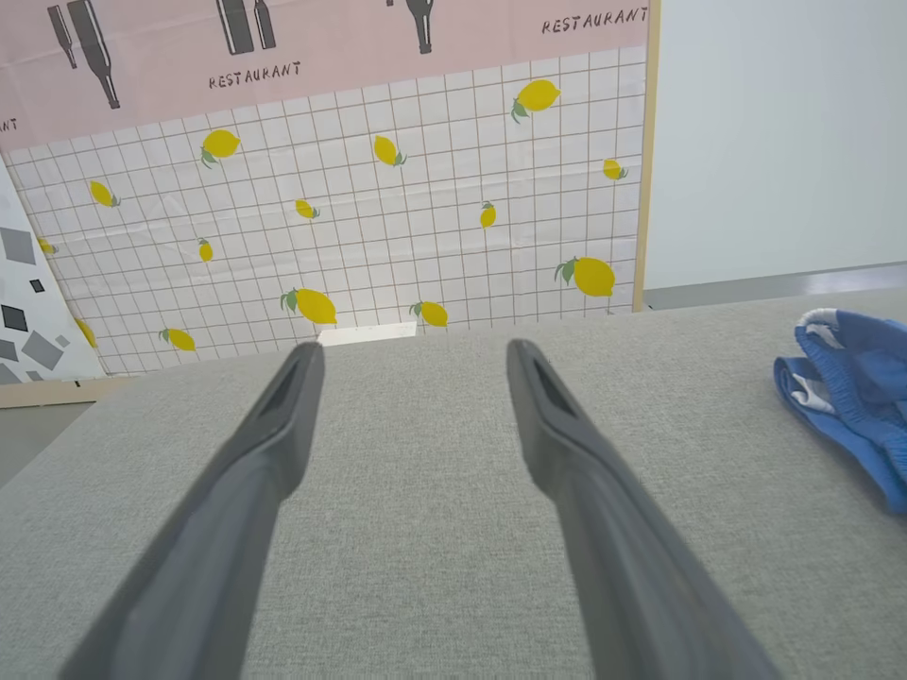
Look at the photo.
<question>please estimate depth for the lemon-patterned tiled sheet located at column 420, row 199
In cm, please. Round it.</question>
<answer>Around 90 cm.</answer>
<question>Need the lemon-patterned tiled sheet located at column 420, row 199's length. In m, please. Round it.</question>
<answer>1.25 m end to end.</answer>
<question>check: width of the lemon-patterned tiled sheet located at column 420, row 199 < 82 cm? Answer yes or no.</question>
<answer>Yes</answer>
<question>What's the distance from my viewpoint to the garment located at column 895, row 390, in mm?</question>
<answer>About 237 mm.</answer>
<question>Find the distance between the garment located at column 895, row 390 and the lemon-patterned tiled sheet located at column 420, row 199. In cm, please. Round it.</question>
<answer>That's roughly 75 cm.</answer>
